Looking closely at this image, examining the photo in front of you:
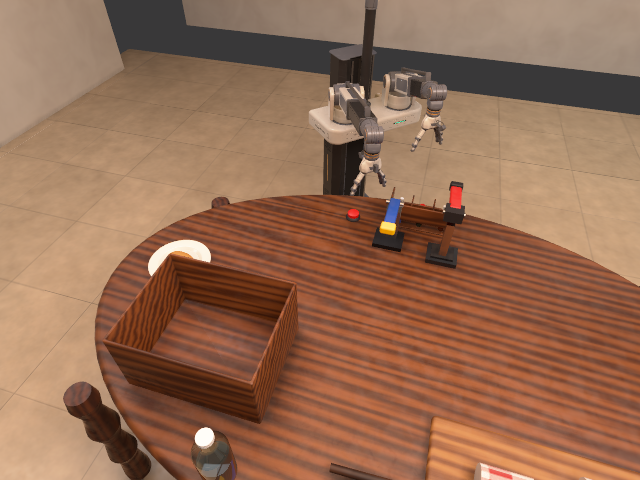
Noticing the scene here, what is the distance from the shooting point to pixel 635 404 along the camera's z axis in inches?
54.54

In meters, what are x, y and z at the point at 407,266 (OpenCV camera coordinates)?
(0.376, 0.114, 1.818)

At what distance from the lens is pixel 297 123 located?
4.318 metres

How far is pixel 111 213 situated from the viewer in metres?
3.279

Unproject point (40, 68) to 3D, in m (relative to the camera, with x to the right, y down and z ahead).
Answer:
(-2.755, -1.691, 4.169)

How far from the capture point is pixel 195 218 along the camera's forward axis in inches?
80.00

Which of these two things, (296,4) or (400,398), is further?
(296,4)

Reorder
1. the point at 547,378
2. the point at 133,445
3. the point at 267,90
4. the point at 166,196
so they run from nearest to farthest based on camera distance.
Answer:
the point at 547,378 < the point at 133,445 < the point at 166,196 < the point at 267,90

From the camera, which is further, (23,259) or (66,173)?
(66,173)

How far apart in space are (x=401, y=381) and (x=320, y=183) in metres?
2.367

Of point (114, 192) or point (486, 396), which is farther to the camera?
point (114, 192)

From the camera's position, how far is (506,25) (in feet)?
17.314

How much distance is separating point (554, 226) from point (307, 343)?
2.525 m

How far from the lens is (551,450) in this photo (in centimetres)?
125.1

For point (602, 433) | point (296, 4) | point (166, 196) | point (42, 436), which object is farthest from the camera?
point (296, 4)

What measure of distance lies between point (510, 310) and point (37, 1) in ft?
15.930

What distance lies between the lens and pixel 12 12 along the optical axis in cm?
379.4

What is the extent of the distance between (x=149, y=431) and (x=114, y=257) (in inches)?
75.70

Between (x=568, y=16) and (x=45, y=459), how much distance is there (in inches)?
252.04

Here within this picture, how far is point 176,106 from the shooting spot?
4562mm

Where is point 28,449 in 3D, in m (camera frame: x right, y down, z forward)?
(-1.396, 1.004, 2.026)

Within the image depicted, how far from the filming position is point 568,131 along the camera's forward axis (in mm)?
4248

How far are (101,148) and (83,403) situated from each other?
3132mm
